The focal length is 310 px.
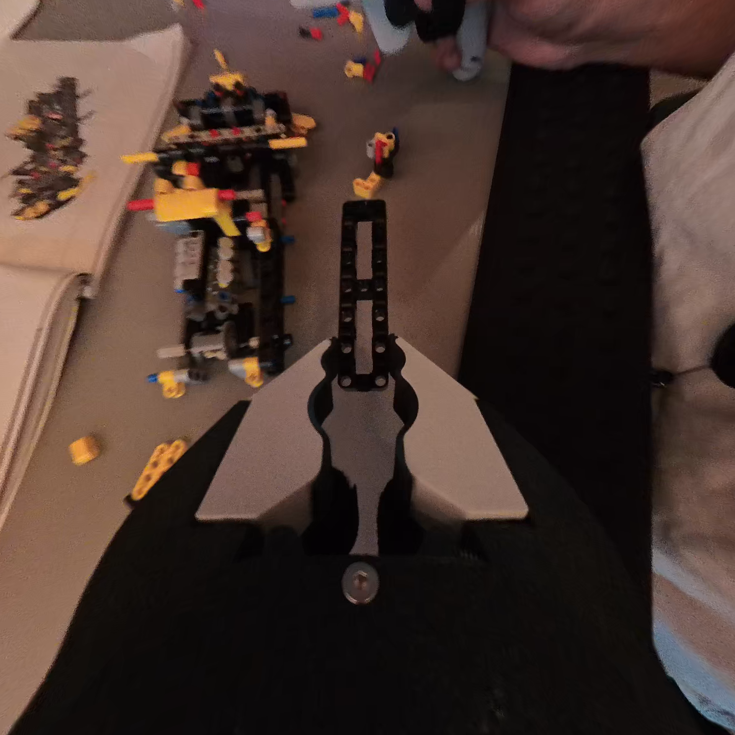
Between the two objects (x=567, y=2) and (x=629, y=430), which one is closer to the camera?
(x=629, y=430)

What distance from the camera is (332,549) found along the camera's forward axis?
167 millimetres

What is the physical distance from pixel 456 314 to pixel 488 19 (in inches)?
8.92

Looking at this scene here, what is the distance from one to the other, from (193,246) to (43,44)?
1.152 feet

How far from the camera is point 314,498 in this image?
0.07 meters

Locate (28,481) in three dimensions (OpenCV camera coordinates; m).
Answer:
(-0.202, 0.068, 0.184)

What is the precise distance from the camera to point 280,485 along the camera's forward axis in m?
0.07

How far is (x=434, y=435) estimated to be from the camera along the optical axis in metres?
0.08

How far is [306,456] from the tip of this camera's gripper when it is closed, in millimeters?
86

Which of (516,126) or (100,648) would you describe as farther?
(516,126)

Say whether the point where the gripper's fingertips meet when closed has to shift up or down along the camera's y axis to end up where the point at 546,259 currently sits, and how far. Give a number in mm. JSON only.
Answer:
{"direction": "up", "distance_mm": 52}

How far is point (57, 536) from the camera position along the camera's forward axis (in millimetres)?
174

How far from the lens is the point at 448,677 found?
0.04 m

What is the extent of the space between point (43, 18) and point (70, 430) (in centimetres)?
44.2

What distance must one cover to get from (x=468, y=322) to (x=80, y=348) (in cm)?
26.0

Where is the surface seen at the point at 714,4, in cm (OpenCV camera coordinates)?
(22.4, -23.5, 19.9)

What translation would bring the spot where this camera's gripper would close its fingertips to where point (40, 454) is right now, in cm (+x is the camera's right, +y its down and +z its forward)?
(-20.0, 6.8, 3.5)

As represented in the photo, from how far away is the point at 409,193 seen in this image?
23.5 centimetres

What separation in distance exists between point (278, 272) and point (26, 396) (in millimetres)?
169

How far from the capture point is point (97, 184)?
244 mm

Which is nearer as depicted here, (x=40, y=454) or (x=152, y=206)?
(x=152, y=206)

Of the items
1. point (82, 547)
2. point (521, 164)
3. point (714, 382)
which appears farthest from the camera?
point (521, 164)

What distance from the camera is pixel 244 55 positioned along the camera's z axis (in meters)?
0.29

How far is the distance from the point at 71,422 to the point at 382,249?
0.22 m

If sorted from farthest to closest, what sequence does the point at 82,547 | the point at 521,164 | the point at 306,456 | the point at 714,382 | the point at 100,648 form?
1. the point at 521,164
2. the point at 82,547
3. the point at 714,382
4. the point at 306,456
5. the point at 100,648

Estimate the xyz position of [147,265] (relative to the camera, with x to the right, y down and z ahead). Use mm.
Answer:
(-161, -75, 225)

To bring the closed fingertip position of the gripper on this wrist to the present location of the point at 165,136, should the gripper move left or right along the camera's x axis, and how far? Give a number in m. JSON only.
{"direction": "left", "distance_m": 0.170}
